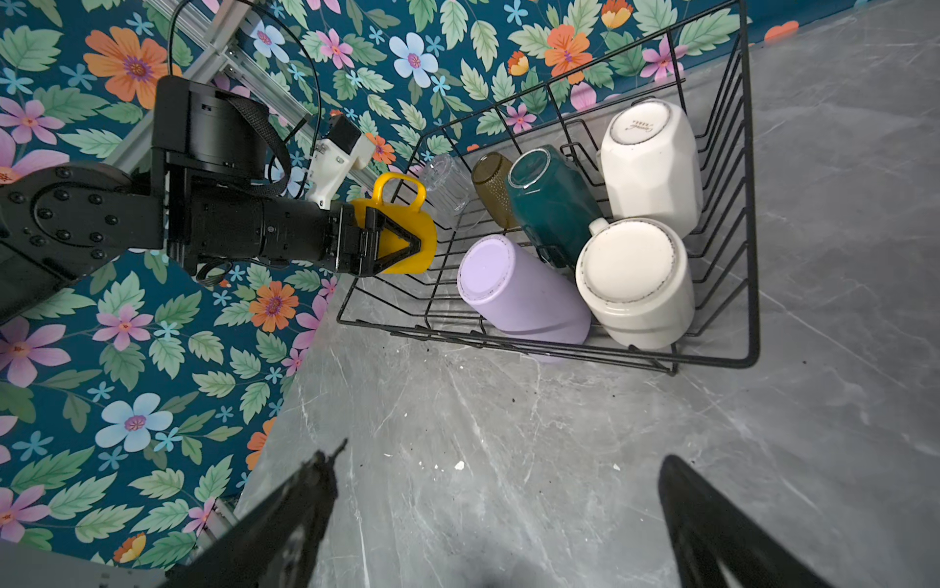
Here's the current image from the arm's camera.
Where, left or right, would the white mug at column 647, row 148 be in a top-bottom flipped copy of the picture? Right.
Using only one horizontal arrow key, which one, left or right, walks a crosshair from the yellow mug at column 416, row 221 onto the white mug at column 647, row 148? Right.
If the photo were rotated 90 degrees clockwise, which would be further left: the lilac tumbler or the white mug at column 647, row 148? The lilac tumbler.
Suppose a person claims the yellow mug at column 416, row 221 is closer to the lens than the lilac tumbler. Is that person right or wrong? Wrong.
Which of the yellow mug at column 416, row 221 or the lilac tumbler would a ball rolled straight from the camera at constant speed hit first, if aimed at each in turn? The lilac tumbler.
